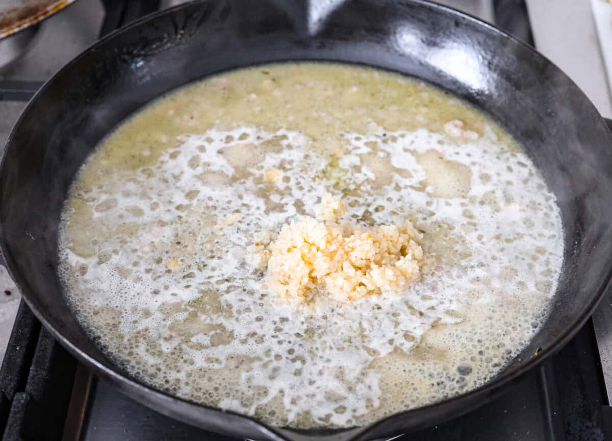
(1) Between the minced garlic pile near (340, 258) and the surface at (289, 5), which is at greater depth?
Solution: The more distant is the surface at (289, 5).
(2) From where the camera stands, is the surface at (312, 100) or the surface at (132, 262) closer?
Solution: It looks like the surface at (132, 262) is nearer.
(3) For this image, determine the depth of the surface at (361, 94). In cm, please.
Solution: Depth: 57.7 centimeters.
